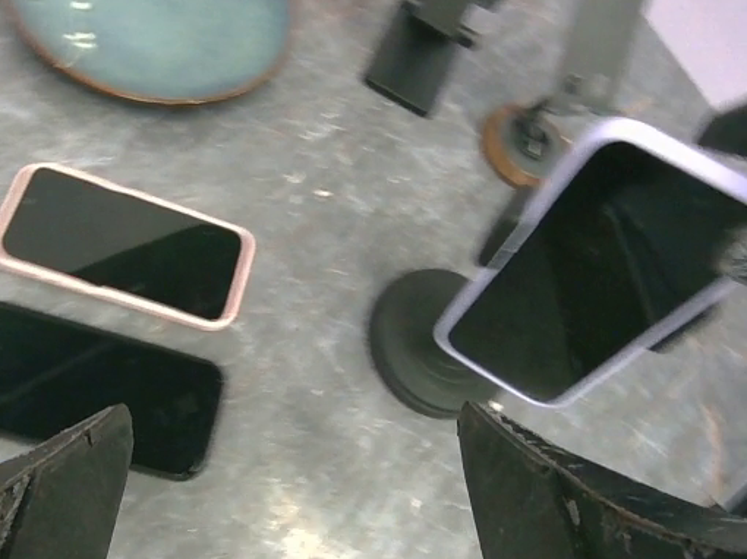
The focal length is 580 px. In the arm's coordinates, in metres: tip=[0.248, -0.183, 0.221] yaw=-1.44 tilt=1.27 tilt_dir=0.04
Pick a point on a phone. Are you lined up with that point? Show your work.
Phone: at (82, 233)
Where the gripper would land if it went straight down: (201, 504)
Gap right in the image ~ -0.085 m
Gap up in the image ~ 0.160 m
Image right, in the arm's axes = (cos(yaw), sin(yaw)) = (cos(-1.44), sin(-1.44)) = (0.130, -0.991)
Image up, in the arm's axes = (-sin(yaw), cos(yaw)) = (0.991, 0.130)
Move = gap right * image right + gap up * image up = -0.085 * (0.130, -0.991) + 0.160 * (0.991, 0.130) = (0.148, 0.105) m
Goal = tip + move = (0.248, -0.183) + (0.148, 0.105) = (0.396, -0.078) m
Length of the move = sqrt(0.148**2 + 0.105**2) = 0.181 m
Lined up (within 0.02 m)? 0.181 >= 0.02, so no
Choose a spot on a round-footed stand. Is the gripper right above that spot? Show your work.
Round-footed stand: at (421, 375)
Where the gripper would land if it went straight down: (201, 504)
Gap right in the image ~ 0.142 m
Gap up in the image ~ 0.087 m
Image right, in the arm's axes = (cos(yaw), sin(yaw)) = (cos(-1.44), sin(-1.44)) = (0.130, -0.991)
Image up, in the arm's axes = (-sin(yaw), cos(yaw)) = (0.991, 0.130)
Move = gap right * image right + gap up * image up = 0.142 * (0.130, -0.991) + 0.087 * (0.991, 0.130) = (0.105, -0.129) m
Goal = tip + move = (0.248, -0.183) + (0.105, -0.129) = (0.353, -0.312) m
Length of the move = sqrt(0.105**2 + (-0.129)**2) = 0.166 m
Lined up (within 0.02 m)? 0.166 >= 0.02, so no
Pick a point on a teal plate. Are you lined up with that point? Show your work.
Teal plate: at (141, 46)
Where the gripper would land if it went straight down: (201, 504)
Gap right in the image ~ -0.066 m
Gap up in the image ~ 0.322 m
Image right, in the arm's axes = (cos(yaw), sin(yaw)) = (cos(-1.44), sin(-1.44)) = (0.130, -0.991)
Image up, in the arm's axes = (-sin(yaw), cos(yaw)) = (0.991, 0.130)
Move = gap right * image right + gap up * image up = -0.066 * (0.130, -0.991) + 0.322 * (0.991, 0.130) = (0.311, 0.107) m
Goal = tip + move = (0.248, -0.183) + (0.311, 0.107) = (0.559, -0.076) m
Length of the move = sqrt(0.311**2 + 0.107**2) = 0.329 m
Lined up (within 0.02 m)? 0.329 >= 0.02, so no
